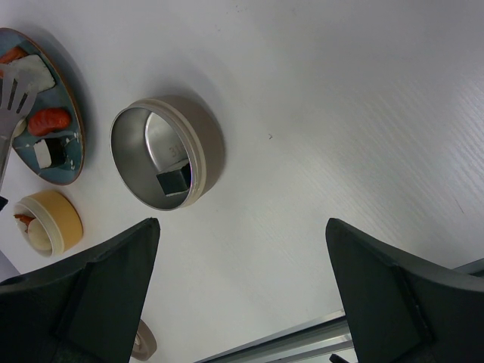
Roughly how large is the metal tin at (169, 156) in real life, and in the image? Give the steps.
Real size ≈ 10.8 cm
Endpoints: (155, 98), (181, 206)
Apparent size = √((181 − 155)² + (206 − 98)²) = 111 px
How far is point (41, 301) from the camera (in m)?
0.06
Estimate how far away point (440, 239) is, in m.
0.24
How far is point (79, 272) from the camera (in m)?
0.08
